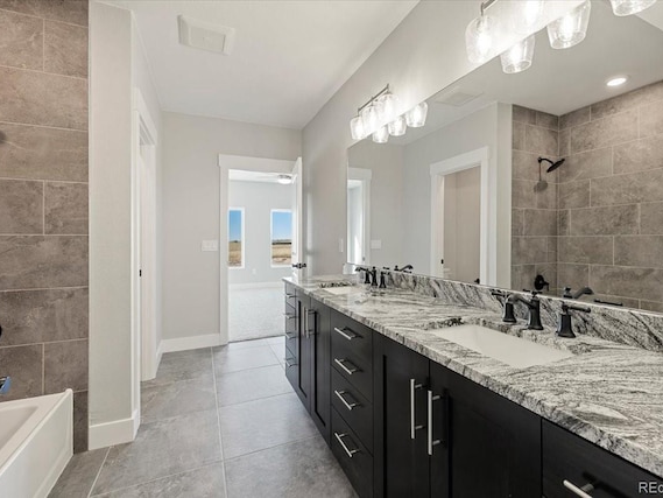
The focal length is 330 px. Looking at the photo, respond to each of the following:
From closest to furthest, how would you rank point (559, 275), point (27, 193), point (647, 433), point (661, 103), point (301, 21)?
point (647, 433)
point (661, 103)
point (559, 275)
point (27, 193)
point (301, 21)

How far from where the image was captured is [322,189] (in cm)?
354

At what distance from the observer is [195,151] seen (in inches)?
150

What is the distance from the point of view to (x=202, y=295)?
3862 mm

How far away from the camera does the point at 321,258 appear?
353 centimetres

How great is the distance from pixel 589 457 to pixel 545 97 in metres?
1.26

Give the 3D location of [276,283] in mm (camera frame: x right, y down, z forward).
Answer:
(-1390, 895, 8553)

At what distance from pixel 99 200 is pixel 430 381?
81.2 inches

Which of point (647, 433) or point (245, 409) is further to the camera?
point (245, 409)

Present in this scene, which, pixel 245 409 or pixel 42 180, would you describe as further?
pixel 245 409

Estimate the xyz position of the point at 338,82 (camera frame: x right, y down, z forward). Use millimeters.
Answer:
(68, -1512, 3011)

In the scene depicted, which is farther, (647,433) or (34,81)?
(34,81)

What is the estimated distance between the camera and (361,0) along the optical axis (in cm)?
198

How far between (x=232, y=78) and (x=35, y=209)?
6.10ft

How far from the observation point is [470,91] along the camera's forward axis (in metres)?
1.62

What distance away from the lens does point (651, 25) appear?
38.4 inches

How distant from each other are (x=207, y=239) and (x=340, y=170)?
6.05 ft

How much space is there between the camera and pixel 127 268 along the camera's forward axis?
2.06 metres

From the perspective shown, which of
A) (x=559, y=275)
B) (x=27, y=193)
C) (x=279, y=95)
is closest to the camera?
(x=559, y=275)

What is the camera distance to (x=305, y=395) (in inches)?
87.6

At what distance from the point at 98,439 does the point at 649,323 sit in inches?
105

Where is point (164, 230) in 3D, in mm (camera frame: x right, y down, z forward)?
(-1816, -204, 3694)

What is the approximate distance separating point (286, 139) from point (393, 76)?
222 cm
